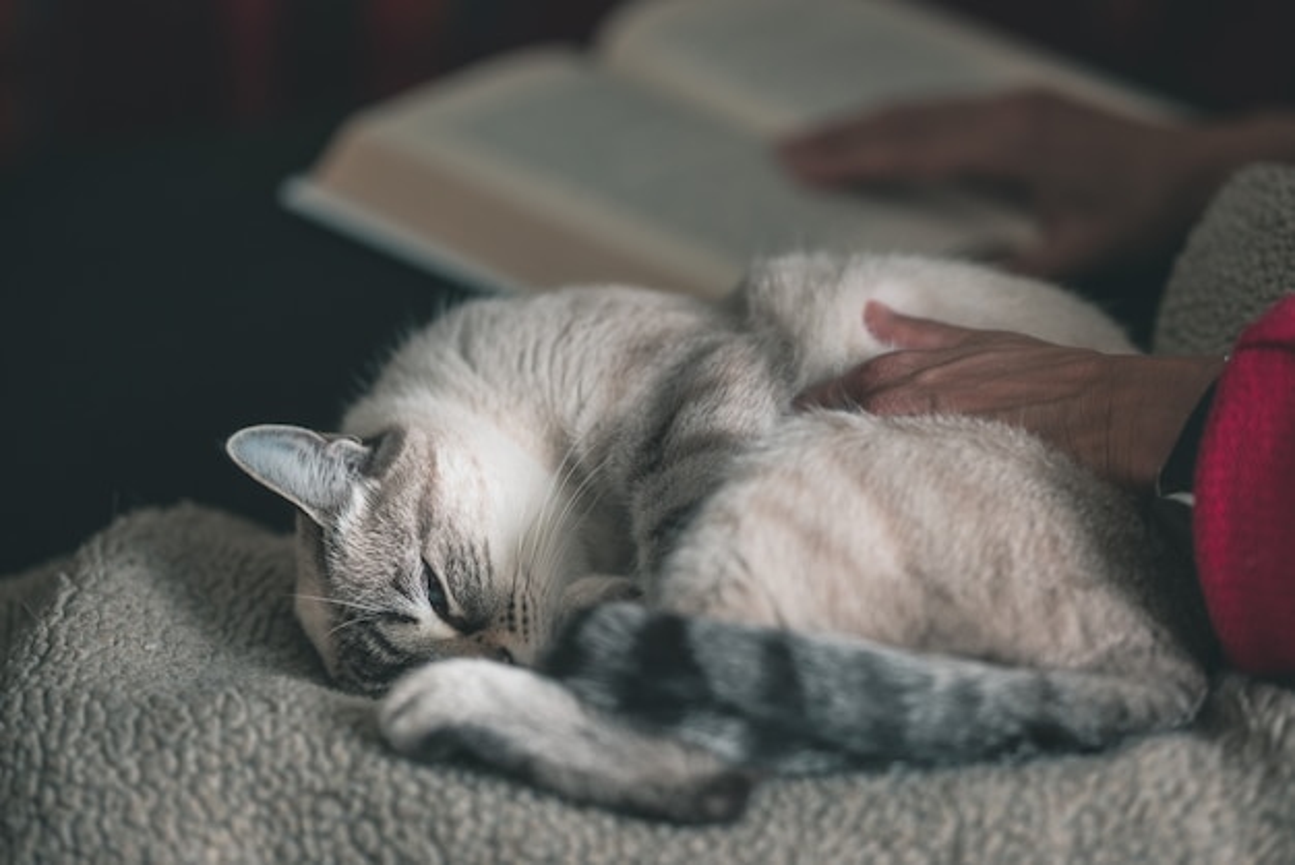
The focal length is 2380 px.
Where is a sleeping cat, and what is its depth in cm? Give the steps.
Position in the image: (725, 545)
Opposite edges: (228, 445), (1188, 603)
Size in pixels = √((1188 − 228)² + (603 − 445)²) = 973 px
True size ≈ 35.0 cm
Distance from the camera = focal length × true size / size in pixels = 2380 × 35.0 / 973 = 85.6 cm
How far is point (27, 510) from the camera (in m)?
1.125
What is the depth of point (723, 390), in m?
0.967
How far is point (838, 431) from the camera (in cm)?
87.7
